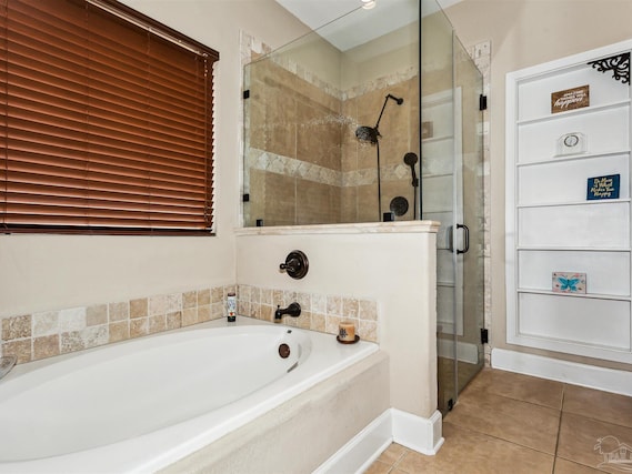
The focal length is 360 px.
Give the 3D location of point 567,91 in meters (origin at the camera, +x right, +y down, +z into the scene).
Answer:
(1.64, -0.95, 2.44)

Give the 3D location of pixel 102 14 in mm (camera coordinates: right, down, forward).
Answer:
(-1010, -1050, 1660)

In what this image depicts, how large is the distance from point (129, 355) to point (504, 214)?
8.06 ft

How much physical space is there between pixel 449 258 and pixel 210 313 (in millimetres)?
1398

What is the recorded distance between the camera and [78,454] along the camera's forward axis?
2.60 ft

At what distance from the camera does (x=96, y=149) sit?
64.2 inches

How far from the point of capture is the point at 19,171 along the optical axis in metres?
1.39

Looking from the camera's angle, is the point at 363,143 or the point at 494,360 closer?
the point at 363,143

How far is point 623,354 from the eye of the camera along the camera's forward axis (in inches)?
87.2

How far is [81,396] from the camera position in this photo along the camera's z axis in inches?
52.4

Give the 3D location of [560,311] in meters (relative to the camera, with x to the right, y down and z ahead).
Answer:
(1.62, 0.49, 2.46)

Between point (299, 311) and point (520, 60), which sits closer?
point (299, 311)

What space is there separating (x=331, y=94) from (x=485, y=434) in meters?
2.07

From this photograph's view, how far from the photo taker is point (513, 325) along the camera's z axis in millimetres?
2547

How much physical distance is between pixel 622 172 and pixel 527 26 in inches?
45.6

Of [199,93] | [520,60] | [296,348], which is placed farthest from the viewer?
[520,60]

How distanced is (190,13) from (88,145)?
1014mm

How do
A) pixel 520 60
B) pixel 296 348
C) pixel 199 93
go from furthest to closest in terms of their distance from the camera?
pixel 520 60
pixel 199 93
pixel 296 348

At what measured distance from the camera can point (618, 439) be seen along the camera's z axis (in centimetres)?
172

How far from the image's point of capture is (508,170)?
2.56 m

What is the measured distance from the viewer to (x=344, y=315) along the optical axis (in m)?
1.82

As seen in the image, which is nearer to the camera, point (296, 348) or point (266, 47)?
point (296, 348)

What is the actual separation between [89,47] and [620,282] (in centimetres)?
317
